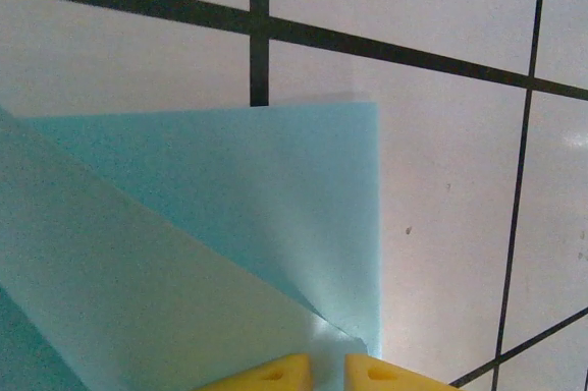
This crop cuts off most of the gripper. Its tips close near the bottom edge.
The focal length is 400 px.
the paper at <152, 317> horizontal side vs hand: left
